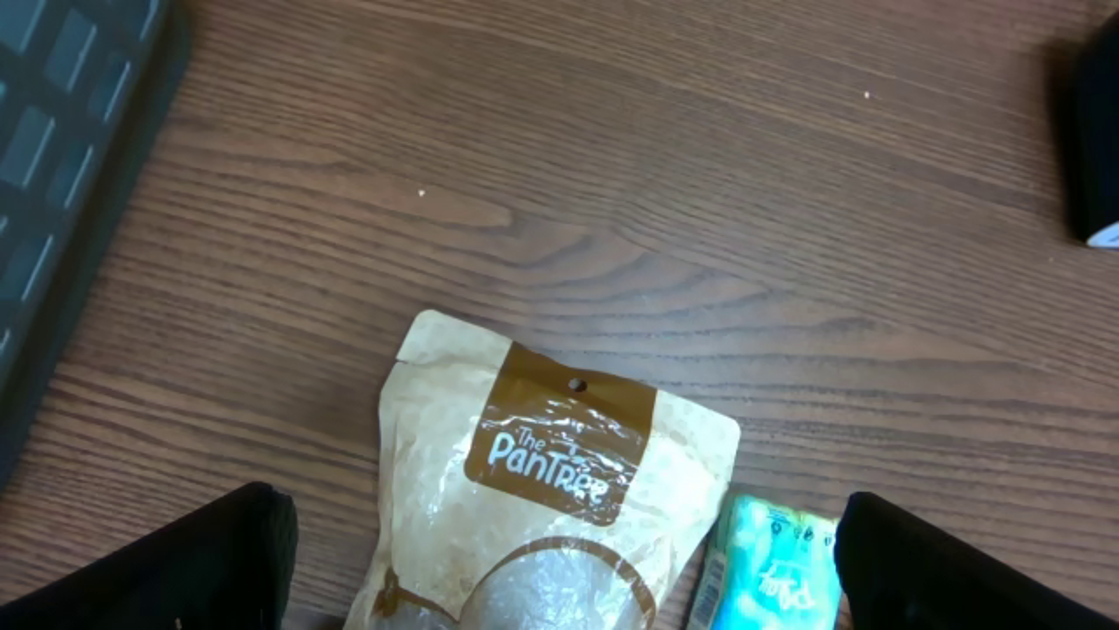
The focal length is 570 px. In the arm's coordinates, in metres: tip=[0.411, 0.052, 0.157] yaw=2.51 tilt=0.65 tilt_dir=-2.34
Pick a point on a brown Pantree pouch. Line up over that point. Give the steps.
Brown Pantree pouch: at (556, 466)
Going straight down, the gripper lands at: (523, 462)
Offset right in the picture ~ 0.013 m
Offset up in the picture ~ -0.001 m
Picture right, in the arm's axes = (cos(yaw), sin(yaw)) = (cos(2.51), sin(2.51)) = (-0.807, 0.590)
Picture up, in the arm's axes = (-sin(yaw), cos(yaw)) = (-0.590, -0.807)
Move = offset right * picture right + offset up * picture up = 0.013 * (-0.807, 0.590) + (-0.001) * (-0.590, -0.807) = (-0.010, 0.008) m
New position = tip + move = (0.411, 0.052) + (-0.010, 0.008) = (0.401, 0.060) m
Distance to move = sqrt((-0.010)**2 + 0.008**2) = 0.013 m
Lined up before the move (within 0.02 m)? 0.013 < 0.02, so yes
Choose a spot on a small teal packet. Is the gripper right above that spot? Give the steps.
Small teal packet: at (771, 588)
Going straight down, the gripper lands at: (523, 462)
Offset right in the picture ~ 0.102 m
Offset up in the picture ~ -0.051 m
Picture right, in the arm's axes = (cos(yaw), sin(yaw)) = (cos(2.51), sin(2.51)) = (-0.807, 0.590)
Picture up, in the arm's axes = (-sin(yaw), cos(yaw)) = (-0.590, -0.807)
Move = offset right * picture right + offset up * picture up = 0.102 * (-0.807, 0.590) + (-0.051) * (-0.590, -0.807) = (-0.052, 0.101) m
New position = tip + move = (0.411, 0.052) + (-0.052, 0.101) = (0.359, 0.153) m
Distance to move = sqrt((-0.052)**2 + 0.101**2) = 0.114 m
Lined up (within 0.02 m)? 0.114 >= 0.02, so no
